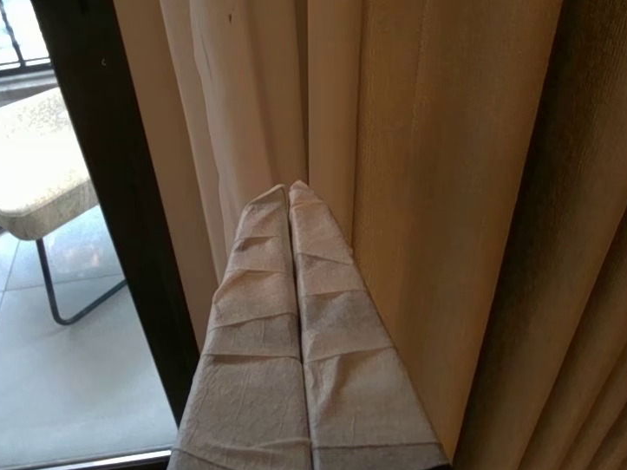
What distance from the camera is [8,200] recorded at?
4.214 feet

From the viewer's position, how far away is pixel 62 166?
1405mm

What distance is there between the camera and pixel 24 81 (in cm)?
202.3

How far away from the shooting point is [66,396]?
134.5cm

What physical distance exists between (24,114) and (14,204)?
18.71 inches

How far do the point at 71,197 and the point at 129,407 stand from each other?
21.13 inches

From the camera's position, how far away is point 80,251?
67.26 inches

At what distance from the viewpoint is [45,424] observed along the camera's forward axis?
1.289 m

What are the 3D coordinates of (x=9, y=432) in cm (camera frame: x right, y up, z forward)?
(-74.3, -48.6, 127.5)

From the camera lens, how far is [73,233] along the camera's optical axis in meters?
1.756

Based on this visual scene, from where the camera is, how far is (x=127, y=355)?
143.0cm

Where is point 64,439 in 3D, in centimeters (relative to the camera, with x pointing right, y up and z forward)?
(-59.0, -48.9, 125.8)

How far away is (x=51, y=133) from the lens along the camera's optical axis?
5.031 feet

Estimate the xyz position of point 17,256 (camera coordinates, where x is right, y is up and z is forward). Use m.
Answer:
(-0.968, -0.073, 1.722)
